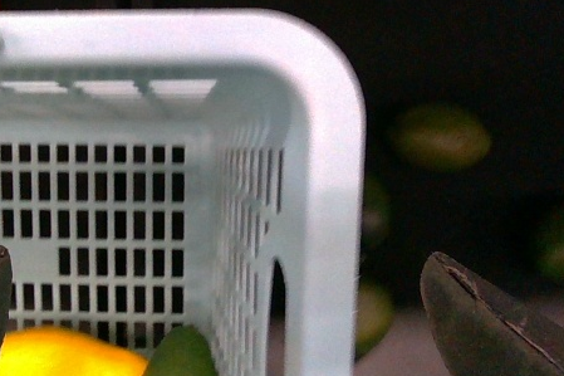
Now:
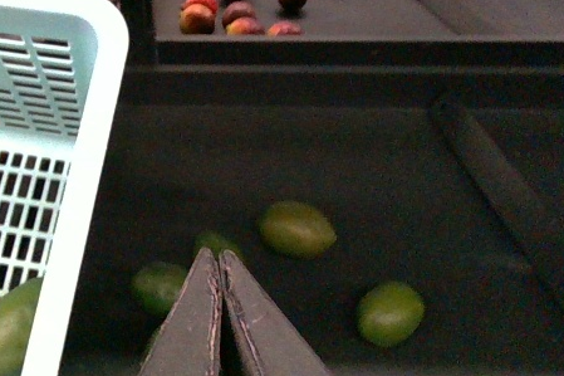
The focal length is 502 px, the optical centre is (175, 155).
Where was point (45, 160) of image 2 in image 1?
[139, 148]
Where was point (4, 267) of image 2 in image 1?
[122, 287]
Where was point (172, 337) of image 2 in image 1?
on the gripper
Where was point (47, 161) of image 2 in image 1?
[141, 149]
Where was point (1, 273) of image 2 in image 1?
[120, 294]
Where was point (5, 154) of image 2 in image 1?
[84, 142]
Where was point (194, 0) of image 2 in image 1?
out of view
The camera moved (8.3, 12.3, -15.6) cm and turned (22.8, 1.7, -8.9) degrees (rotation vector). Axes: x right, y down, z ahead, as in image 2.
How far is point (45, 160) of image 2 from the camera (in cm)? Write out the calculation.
Match in image 1: (139, 148)
Lens distortion: small
With the camera's turn undone = (139, 148) rotated by (-22.8, -1.7, 8.9) degrees = (106, 350)
Shift in y = 350 - 160 = 190 px
Pixels from centre = 350 - 155 = 195 px
Depth = (focal length * move down - pixels from centre * move ahead) / shift = (502 * 12.3 - 195 * (-15.6)) / 190 = (6174.6 - (-3042)) / 190 = 9216.6 / 190 = 48.5 cm
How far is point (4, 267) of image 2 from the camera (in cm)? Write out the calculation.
Match in image 1: (122, 287)
Lens distortion: small
With the camera's turn undone = (122, 287) rotated by (-22.8, -1.7, 8.9) degrees = (52, 526)
Shift in y = 526 - 267 = 259 px
Pixels from centre = 526 - 155 = 371 px
Depth = (focal length * move down - pixels from centre * move ahead) / shift = (502 * 12.3 - 371 * (-15.6)) / 259 = (6174.6 - (-5787.6)) / 259 = 11962.2 / 259 = 46.2 cm
